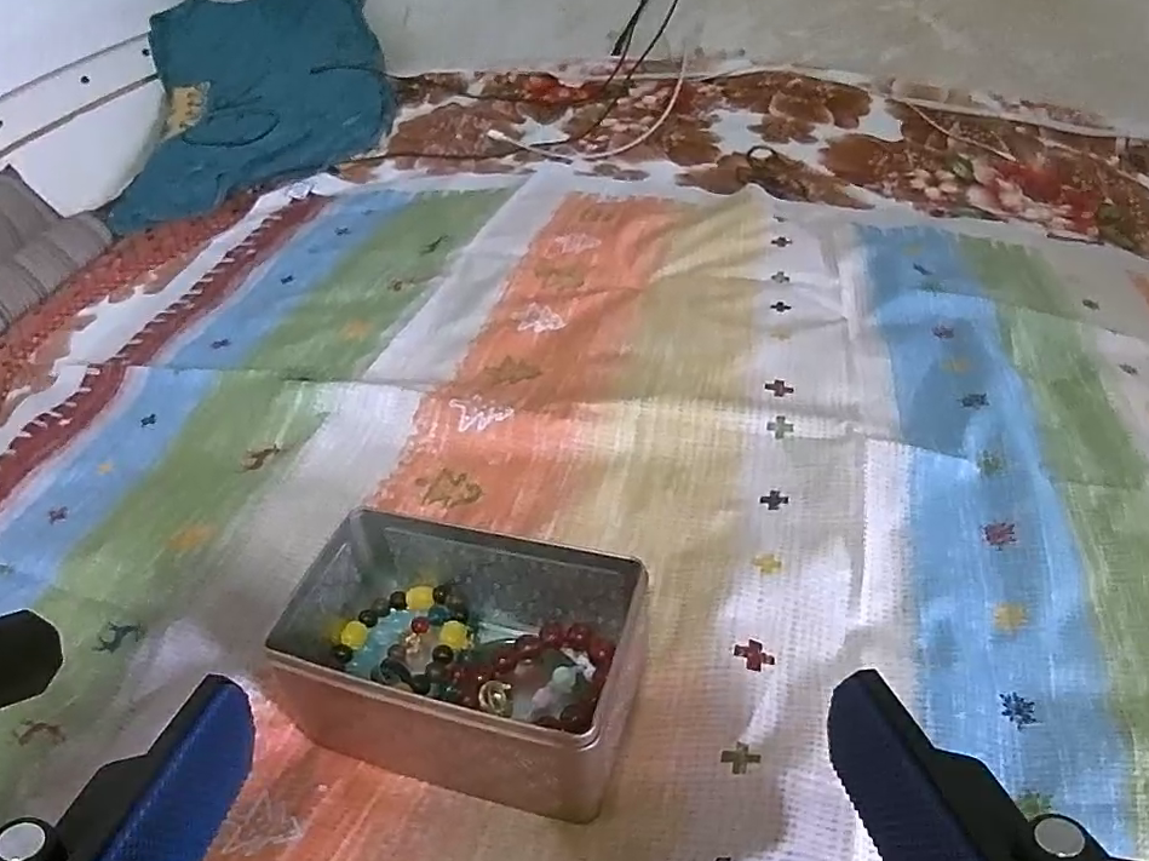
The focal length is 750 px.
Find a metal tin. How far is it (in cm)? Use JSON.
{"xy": [530, 767], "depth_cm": 26.1}
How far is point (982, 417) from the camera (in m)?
0.44
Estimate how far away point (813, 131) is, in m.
0.85
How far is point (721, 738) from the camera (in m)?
0.30
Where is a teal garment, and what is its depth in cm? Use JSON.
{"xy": [275, 84], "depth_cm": 95.1}
